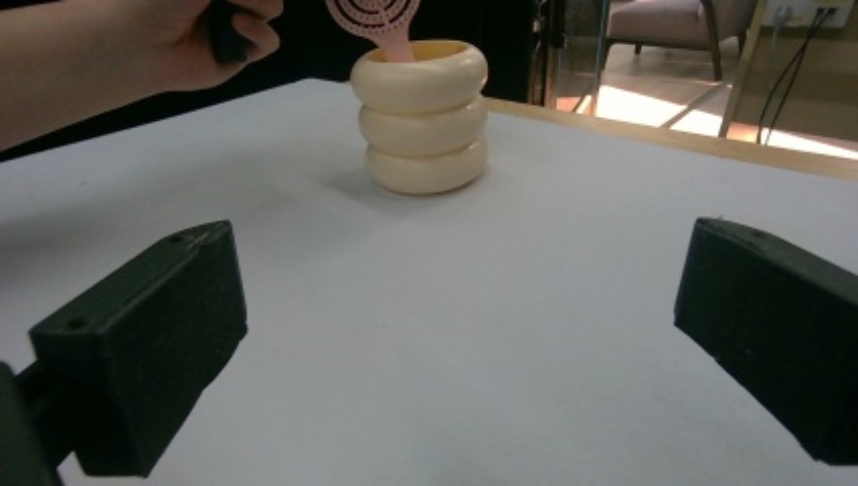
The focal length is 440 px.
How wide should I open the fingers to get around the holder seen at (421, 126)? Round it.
10 centimetres
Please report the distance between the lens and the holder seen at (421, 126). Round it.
31 centimetres
